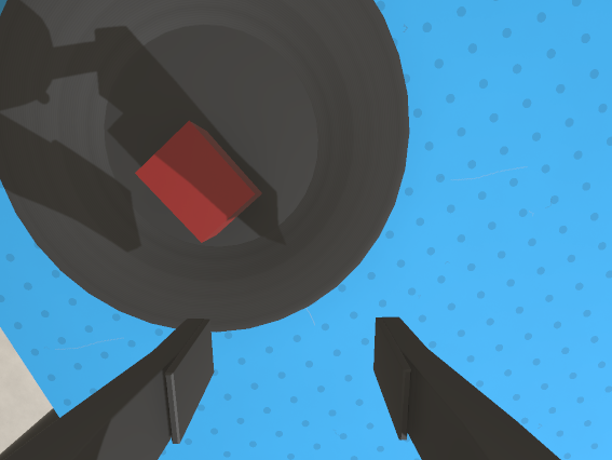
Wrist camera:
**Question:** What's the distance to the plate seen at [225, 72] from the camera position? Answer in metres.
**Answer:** 0.155

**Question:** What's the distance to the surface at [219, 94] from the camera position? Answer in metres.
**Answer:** 0.156

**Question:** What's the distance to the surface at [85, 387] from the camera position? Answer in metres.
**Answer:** 0.182

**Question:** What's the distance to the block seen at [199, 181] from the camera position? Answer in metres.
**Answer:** 0.138

